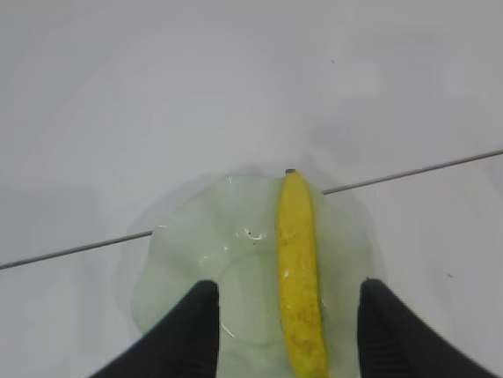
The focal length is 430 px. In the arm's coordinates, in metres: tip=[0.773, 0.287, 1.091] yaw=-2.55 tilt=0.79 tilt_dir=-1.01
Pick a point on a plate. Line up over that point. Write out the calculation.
Plate: at (217, 238)
Where the gripper would land: (275, 367)
Error right in the image ~ -0.061 m
Error up in the image ~ 0.118 m
Image right, in the arm's axes = (cos(yaw), sin(yaw)) = (cos(-2.55), sin(-2.55)) = (-0.830, -0.558)
Image up, in the arm's axes = (-sin(yaw), cos(yaw)) = (0.558, -0.830)
Move = error right * image right + error up * image up = -0.061 * (-0.830, -0.558) + 0.118 * (0.558, -0.830) = (0.116, -0.064) m
Target = tip + move = (0.773, 0.287) + (0.116, -0.064) = (0.889, 0.223) m
Distance to move = sqrt(0.116**2 + (-0.064)**2) = 0.132 m
Lined up to begin with (within 0.02 m)? 0.132 >= 0.02, so no
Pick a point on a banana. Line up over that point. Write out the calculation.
Banana: at (300, 308)
Where the gripper would land: (275, 367)
Error right in the image ~ 0.020 m
Error up in the image ~ 0.047 m
Image right, in the arm's axes = (cos(yaw), sin(yaw)) = (cos(-2.55), sin(-2.55)) = (-0.830, -0.558)
Image up, in the arm's axes = (-sin(yaw), cos(yaw)) = (0.558, -0.830)
Move = error right * image right + error up * image up = 0.020 * (-0.830, -0.558) + 0.047 * (0.558, -0.830) = (0.010, -0.050) m
Target = tip + move = (0.773, 0.287) + (0.010, -0.050) = (0.783, 0.237) m
Distance to move = sqrt(0.010**2 + (-0.050)**2) = 0.051 m
Lined up to begin with (within 0.02 m)? 0.051 >= 0.02, so no
